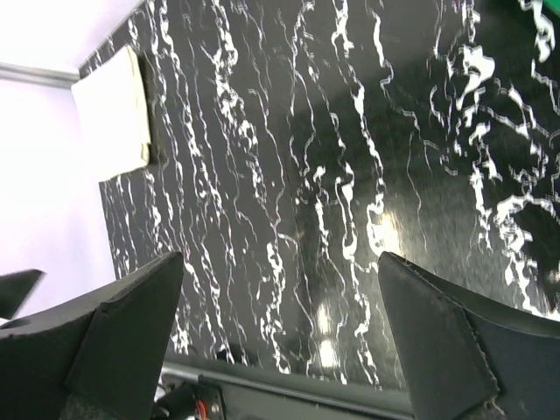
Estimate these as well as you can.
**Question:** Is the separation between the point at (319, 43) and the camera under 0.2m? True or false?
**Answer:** False.

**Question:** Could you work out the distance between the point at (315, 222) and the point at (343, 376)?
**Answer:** 0.214m.

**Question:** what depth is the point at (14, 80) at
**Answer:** 0.787m.

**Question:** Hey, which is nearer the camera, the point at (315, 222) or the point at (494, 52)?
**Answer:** The point at (494, 52).

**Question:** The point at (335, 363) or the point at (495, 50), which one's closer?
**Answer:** The point at (495, 50).

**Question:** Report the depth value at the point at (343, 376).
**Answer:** 0.466m.

